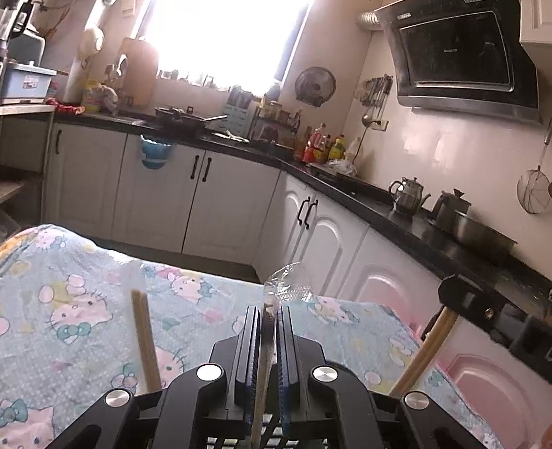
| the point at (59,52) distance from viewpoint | 115.3 cm |
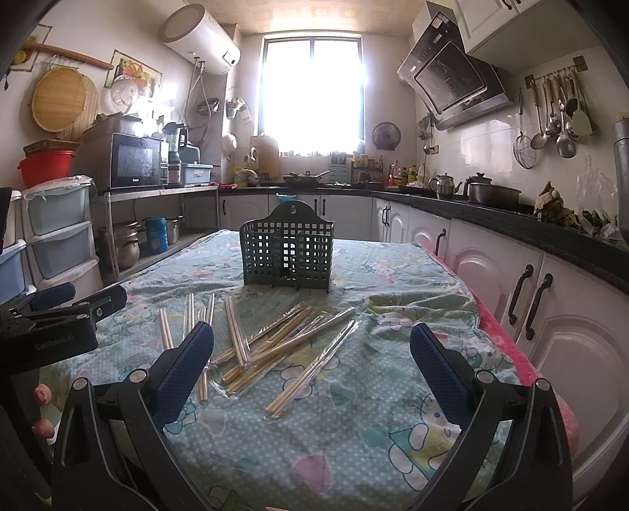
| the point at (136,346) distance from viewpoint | 24.8 cm |
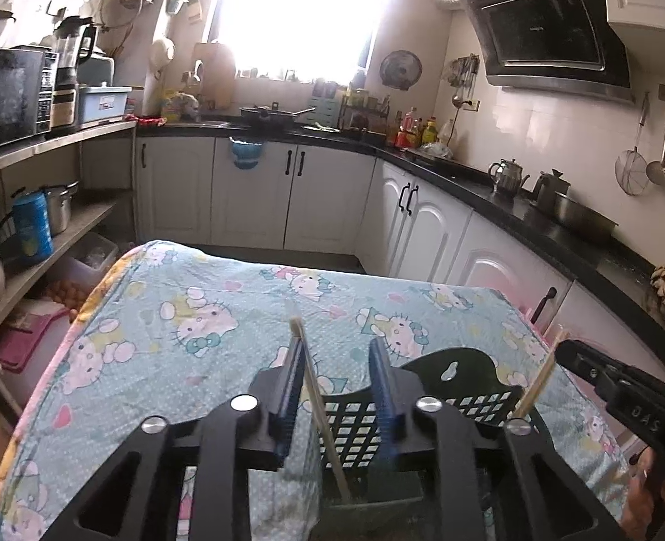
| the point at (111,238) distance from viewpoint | 119.6 cm |
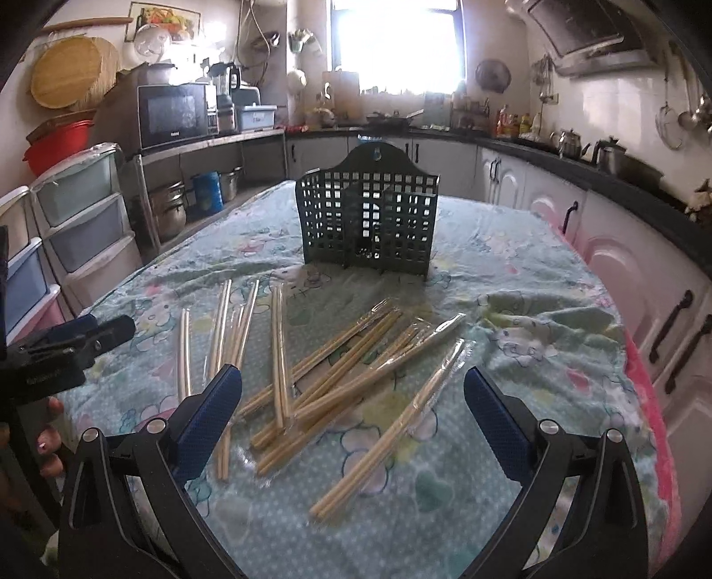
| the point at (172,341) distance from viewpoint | 24.6 cm |
